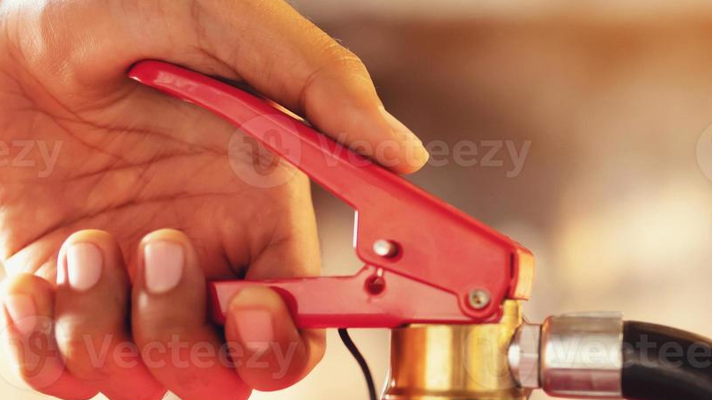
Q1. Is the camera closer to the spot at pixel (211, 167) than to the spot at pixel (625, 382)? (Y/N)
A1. N

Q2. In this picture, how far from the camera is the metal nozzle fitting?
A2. 383 millimetres

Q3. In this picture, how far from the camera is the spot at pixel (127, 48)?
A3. 472 millimetres

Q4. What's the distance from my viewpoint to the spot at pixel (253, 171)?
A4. 498 millimetres

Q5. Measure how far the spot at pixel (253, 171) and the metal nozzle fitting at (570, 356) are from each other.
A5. 157 millimetres

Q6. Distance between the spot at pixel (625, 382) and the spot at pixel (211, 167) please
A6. 181 millimetres

